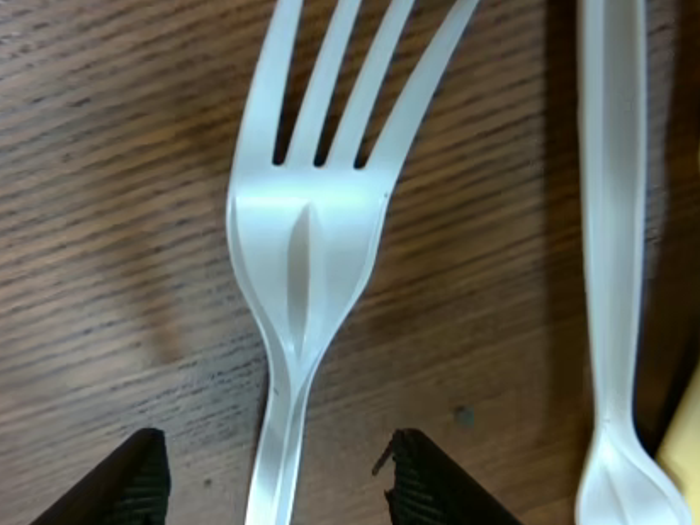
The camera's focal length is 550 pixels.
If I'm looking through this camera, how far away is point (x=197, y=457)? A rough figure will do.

Approximately 12 cm.

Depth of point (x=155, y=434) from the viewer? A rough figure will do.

Approximately 9 cm.

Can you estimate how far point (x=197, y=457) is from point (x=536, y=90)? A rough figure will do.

Approximately 10 cm.

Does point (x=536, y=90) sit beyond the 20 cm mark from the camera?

No.

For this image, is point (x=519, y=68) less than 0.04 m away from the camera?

No.

